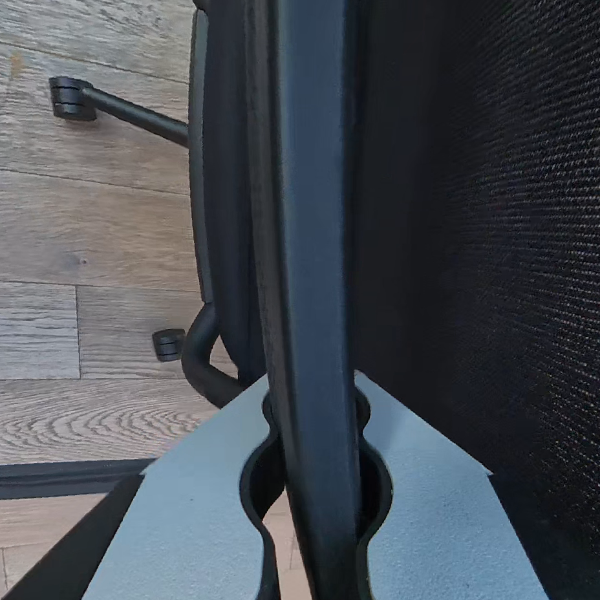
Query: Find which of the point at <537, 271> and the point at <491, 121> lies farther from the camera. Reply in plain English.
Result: Checking the point at <537, 271> against the point at <491, 121>, the farther from the camera turns out to be the point at <491, 121>.
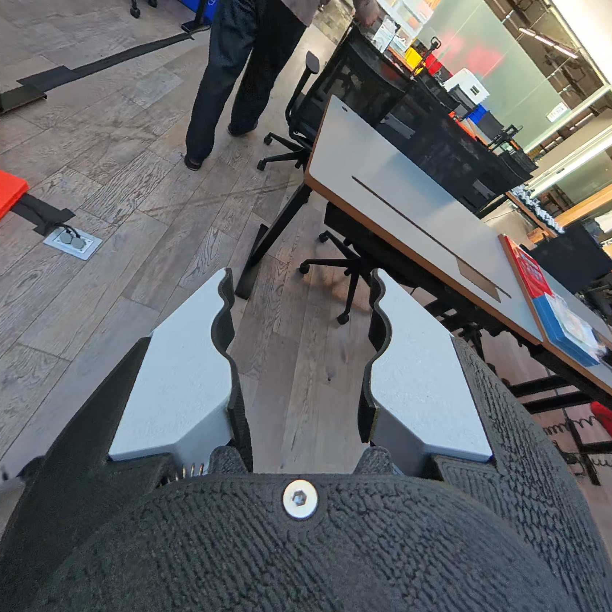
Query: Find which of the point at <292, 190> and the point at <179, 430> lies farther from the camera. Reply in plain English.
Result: Checking the point at <292, 190> against the point at <179, 430>, the farther from the camera turns out to be the point at <292, 190>.
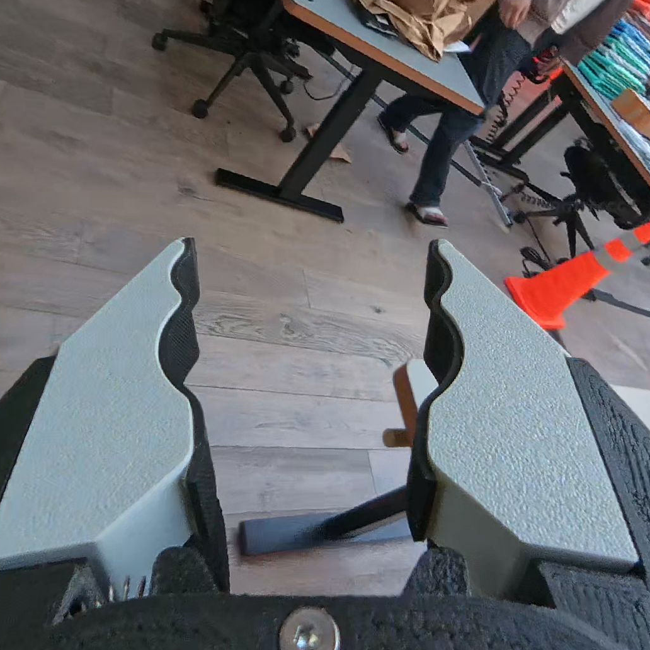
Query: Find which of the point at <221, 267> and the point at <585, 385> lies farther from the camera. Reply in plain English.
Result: Checking the point at <221, 267> against the point at <585, 385>, the farther from the camera turns out to be the point at <221, 267>.
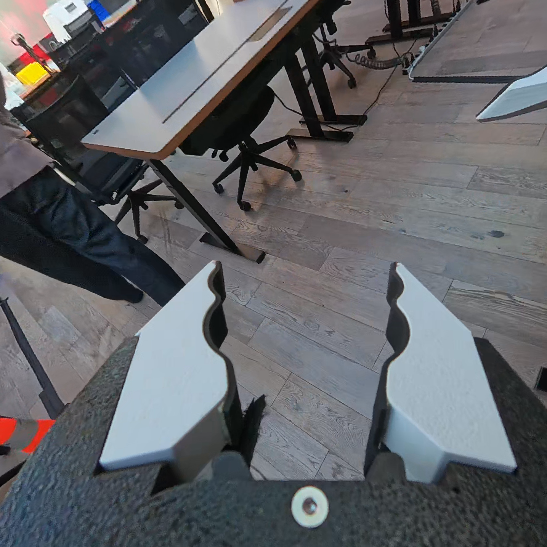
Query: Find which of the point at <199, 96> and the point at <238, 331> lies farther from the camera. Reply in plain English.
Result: Checking the point at <199, 96> against the point at <238, 331>, the farther from the camera turns out to be the point at <238, 331>.
